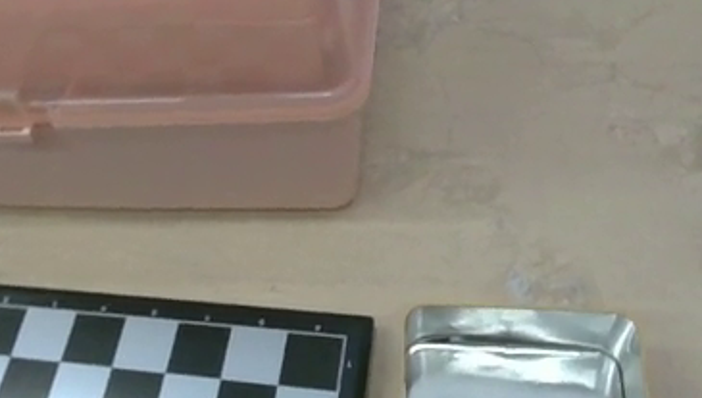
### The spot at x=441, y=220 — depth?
approx. 51.6 centimetres

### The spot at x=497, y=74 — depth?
approx. 58.3 centimetres

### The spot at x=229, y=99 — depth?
approx. 42.5 centimetres

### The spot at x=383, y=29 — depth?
approx. 61.7 centimetres

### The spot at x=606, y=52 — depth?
approx. 58.6 centimetres

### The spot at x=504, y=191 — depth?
approx. 52.4 centimetres

